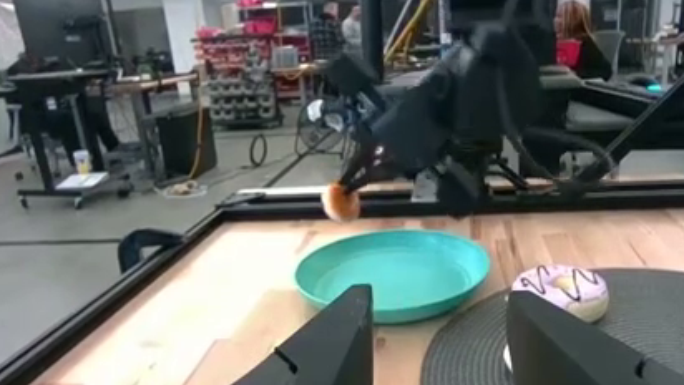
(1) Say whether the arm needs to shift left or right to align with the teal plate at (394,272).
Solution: Left.
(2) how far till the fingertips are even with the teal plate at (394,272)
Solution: 39.0 cm.
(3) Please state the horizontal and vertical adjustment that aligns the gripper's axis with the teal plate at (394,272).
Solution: 1.6 cm left / 18.0 cm down.
